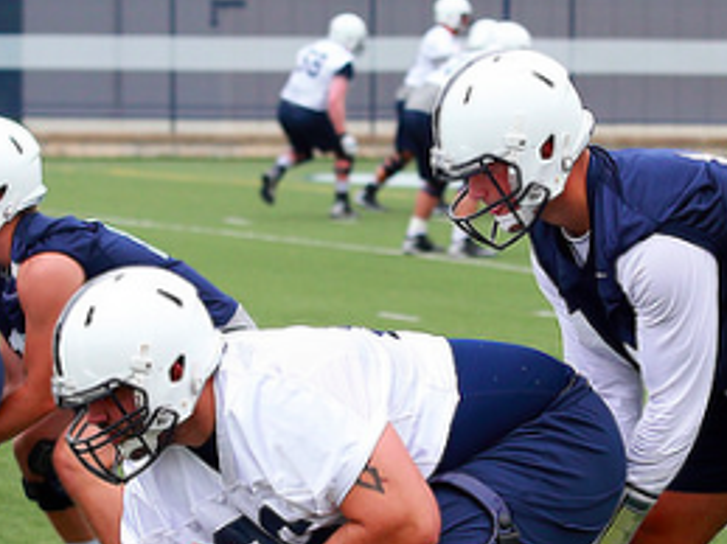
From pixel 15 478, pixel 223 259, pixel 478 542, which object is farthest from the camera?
pixel 223 259

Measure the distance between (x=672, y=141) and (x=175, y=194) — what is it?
21.1 m

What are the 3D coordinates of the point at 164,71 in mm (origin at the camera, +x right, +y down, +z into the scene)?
(-2896, -2917, 71303)

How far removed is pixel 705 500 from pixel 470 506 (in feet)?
3.69

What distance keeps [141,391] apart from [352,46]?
37.3 m

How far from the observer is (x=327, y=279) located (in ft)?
116

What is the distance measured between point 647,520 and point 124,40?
60382mm

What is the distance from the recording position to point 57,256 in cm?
1347

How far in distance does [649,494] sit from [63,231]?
3793 mm

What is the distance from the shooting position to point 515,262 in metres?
38.9

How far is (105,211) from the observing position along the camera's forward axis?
47.1m

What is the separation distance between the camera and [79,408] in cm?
928

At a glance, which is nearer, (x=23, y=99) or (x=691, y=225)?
(x=691, y=225)

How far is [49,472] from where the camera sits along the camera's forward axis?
14.4 metres

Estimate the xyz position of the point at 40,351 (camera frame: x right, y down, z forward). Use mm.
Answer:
(-899, 223, 13645)

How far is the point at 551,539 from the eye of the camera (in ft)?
32.5

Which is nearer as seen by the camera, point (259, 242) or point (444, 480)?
point (444, 480)

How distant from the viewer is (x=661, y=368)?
989cm

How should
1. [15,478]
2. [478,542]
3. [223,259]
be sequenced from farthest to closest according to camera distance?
[223,259] > [15,478] > [478,542]

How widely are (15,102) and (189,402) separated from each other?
2367 inches

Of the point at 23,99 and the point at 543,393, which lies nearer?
the point at 543,393

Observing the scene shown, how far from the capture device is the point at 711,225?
9936 millimetres

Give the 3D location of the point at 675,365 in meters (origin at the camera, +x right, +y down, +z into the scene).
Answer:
(0.62, 0.19, 9.84)
